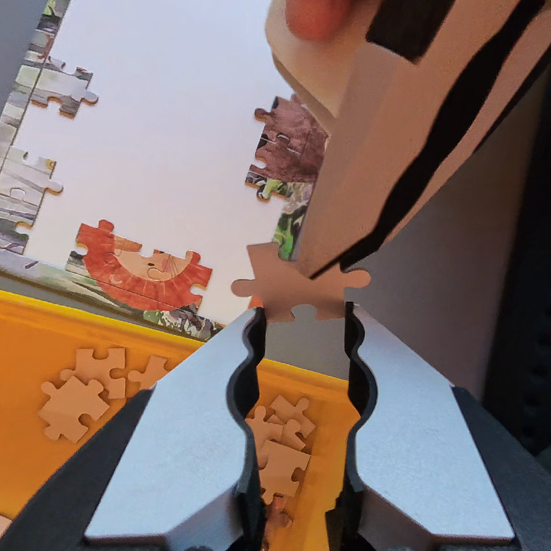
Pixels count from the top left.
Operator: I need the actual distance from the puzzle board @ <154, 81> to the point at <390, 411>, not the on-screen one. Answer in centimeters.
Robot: Approximately 30.5 centimeters.
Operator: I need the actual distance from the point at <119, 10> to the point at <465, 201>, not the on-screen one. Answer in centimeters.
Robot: Approximately 28.5 centimeters.
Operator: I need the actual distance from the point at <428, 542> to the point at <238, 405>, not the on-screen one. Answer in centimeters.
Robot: Approximately 5.5 centimeters.
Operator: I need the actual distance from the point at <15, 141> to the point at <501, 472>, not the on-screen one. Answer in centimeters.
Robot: Approximately 34.6 centimeters.
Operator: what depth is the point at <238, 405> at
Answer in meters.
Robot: Approximately 0.096 meters.
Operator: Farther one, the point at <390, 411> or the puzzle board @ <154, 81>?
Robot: The puzzle board @ <154, 81>.
